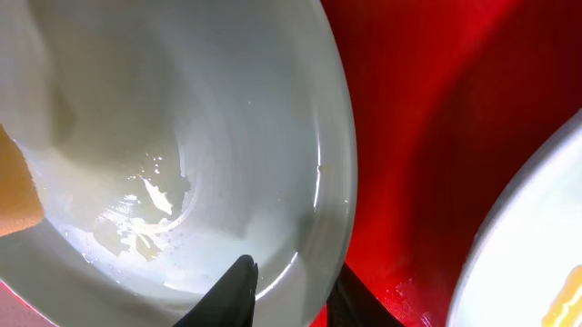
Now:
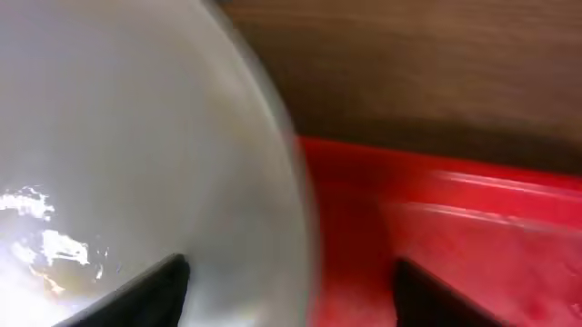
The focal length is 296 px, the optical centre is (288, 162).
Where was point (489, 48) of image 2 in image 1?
out of view
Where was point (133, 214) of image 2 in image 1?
out of view
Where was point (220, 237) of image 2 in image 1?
out of view
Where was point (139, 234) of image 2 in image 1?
out of view
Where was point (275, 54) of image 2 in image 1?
out of view
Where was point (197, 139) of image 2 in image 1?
out of view
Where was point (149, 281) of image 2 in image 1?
on the gripper
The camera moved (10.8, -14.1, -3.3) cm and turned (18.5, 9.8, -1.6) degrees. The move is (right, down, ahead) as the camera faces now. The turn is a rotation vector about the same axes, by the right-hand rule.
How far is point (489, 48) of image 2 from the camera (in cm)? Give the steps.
In image 1: out of view, so can't triangulate
Depth by eye ≈ 10.0 cm
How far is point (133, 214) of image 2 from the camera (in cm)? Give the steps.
In image 1: out of view, so can't triangulate
Depth by eye ≈ 10.3 cm
